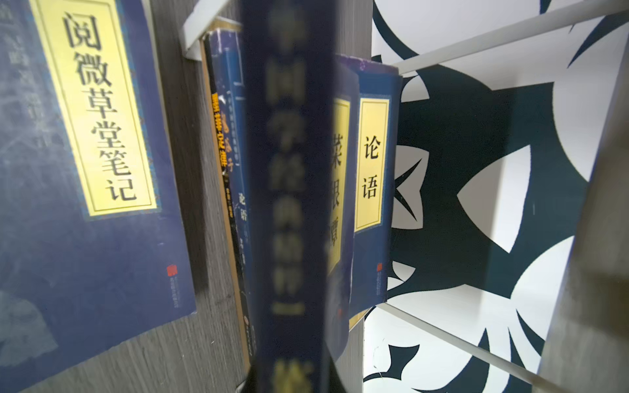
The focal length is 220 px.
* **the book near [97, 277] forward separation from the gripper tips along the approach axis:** 3.0 cm
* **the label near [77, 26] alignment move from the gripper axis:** left: 9.2 cm, then up: 10.7 cm
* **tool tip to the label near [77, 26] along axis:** 5.3 cm
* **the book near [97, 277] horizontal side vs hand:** left
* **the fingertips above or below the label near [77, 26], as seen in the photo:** below
